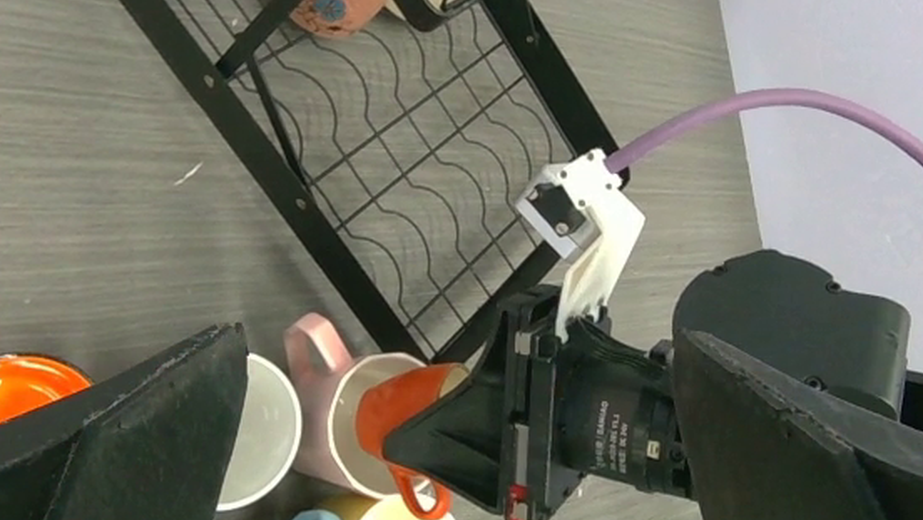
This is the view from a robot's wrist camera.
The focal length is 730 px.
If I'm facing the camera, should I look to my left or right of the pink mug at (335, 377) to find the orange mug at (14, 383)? right
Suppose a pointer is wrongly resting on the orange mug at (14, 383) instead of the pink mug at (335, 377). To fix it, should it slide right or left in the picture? right
